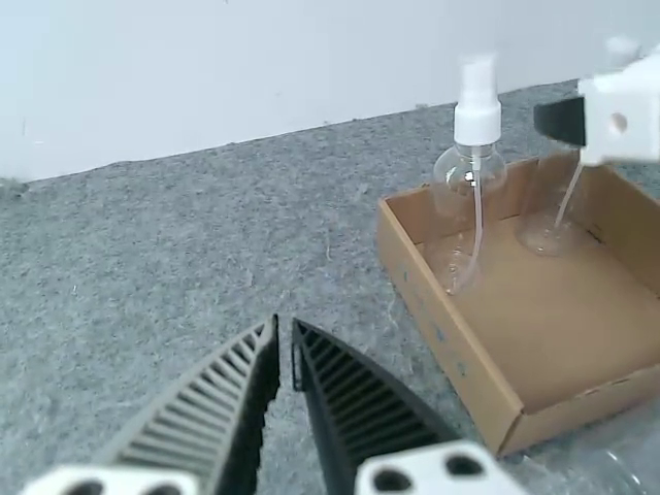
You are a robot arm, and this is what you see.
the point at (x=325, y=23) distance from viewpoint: 36 centimetres
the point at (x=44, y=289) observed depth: 28 centimetres
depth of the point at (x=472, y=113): 22 centimetres
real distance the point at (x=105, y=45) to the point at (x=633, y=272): 38 centimetres
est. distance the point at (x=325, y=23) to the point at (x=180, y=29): 11 centimetres
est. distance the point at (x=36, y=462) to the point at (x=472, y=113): 26 centimetres
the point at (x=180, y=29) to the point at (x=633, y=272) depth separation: 8 centimetres
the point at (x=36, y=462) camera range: 22 centimetres
